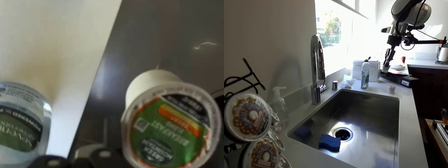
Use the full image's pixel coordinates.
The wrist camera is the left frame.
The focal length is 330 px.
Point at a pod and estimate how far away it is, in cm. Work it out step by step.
Pixel: (165, 134)
Edge pixels: (121, 116), (219, 134)
Size in pixels = √((219 - 121)² + (134 - 116)²) = 100 px
Actual size ≈ 4.9 cm
Depth = focal length · actual size / size in pixels = 330 · 4.9 / 100 = 16.2 cm
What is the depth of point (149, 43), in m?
0.530
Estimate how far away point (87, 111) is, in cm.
59.3
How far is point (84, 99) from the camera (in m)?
0.391
